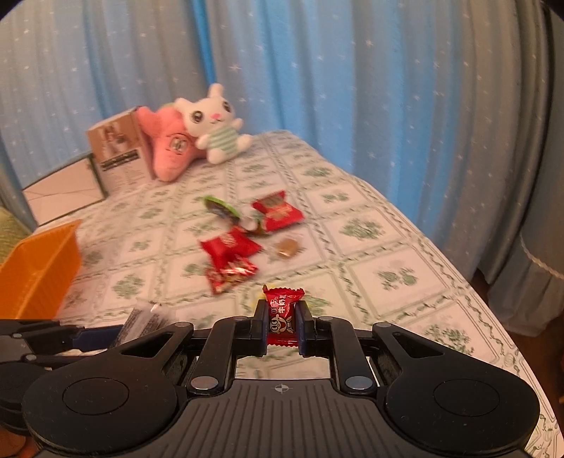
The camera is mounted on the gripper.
From the camera, how far is the red candy @ 282,314?
Answer: 0.135 m.
In this image, is the point at 466,271 over 0.7 m away from the camera? True or false?
Answer: True.
Judging by depth only, is the point at 246,208 nearer to the viewer than the point at 220,24? True or false?
Answer: True.
Is the point at 196,403 more in the foreground than the point at 197,253? True or false?
Answer: True.
What is the distance between the camera and the point at 388,257?
Answer: 0.271 m.
Where along the depth axis is the point at 380,259, counting from the camera?
Answer: 0.271 m.
